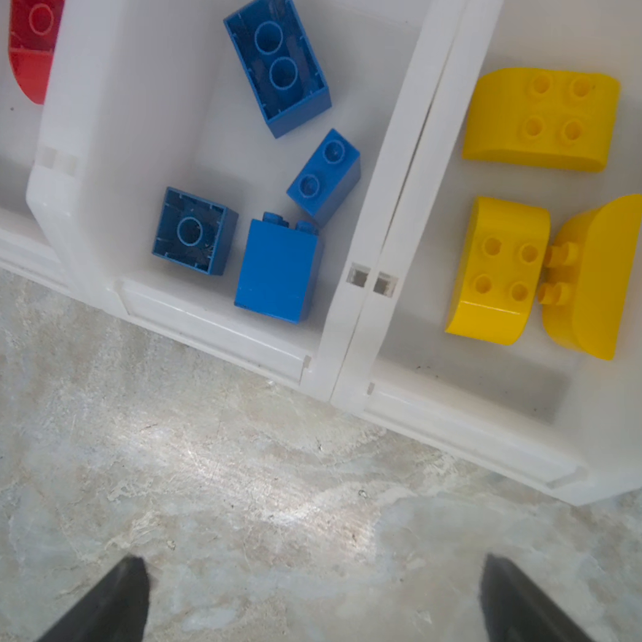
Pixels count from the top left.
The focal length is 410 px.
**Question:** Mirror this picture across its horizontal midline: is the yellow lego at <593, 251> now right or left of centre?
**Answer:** right

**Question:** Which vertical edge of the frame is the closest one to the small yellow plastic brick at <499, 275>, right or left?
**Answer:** right

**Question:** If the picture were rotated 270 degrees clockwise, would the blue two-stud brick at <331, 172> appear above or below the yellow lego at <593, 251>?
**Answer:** below

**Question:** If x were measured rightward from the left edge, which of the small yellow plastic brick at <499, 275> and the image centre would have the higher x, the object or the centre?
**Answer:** the object

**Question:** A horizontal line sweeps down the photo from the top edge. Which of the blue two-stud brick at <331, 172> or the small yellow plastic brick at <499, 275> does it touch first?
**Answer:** the blue two-stud brick

